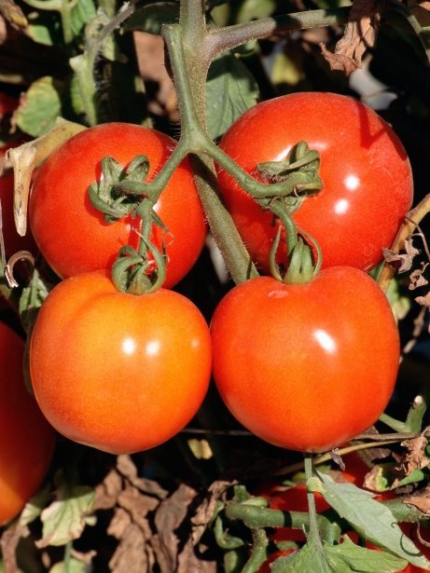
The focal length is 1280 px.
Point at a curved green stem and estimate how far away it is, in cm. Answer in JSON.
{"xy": [270, 28], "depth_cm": 48.8}
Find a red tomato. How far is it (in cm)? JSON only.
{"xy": [343, 174], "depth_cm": 47.8}
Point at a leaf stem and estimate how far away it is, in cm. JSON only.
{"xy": [312, 500], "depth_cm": 47.8}
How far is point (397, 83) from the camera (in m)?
0.633
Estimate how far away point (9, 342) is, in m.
0.571
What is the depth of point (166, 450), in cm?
59.7
